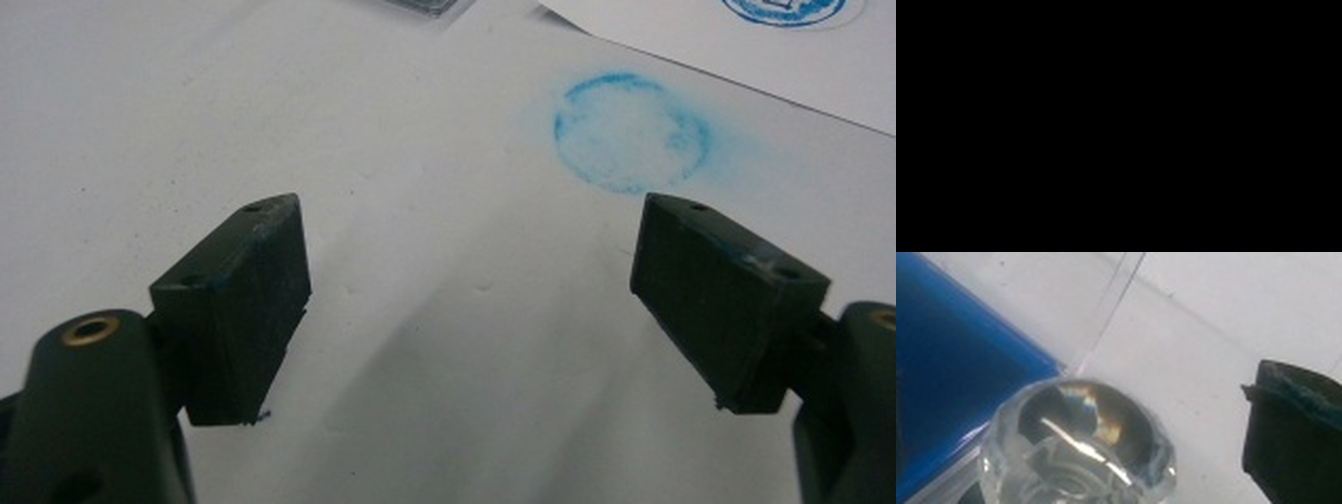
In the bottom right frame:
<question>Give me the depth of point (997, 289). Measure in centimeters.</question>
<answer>20.9</answer>
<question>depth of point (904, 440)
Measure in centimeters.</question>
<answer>14.1</answer>
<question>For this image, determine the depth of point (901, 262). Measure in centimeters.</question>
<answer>18.5</answer>
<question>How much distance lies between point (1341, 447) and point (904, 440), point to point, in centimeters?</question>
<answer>11.0</answer>
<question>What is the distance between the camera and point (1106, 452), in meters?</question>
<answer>0.086</answer>
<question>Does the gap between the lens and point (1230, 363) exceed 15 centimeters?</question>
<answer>yes</answer>
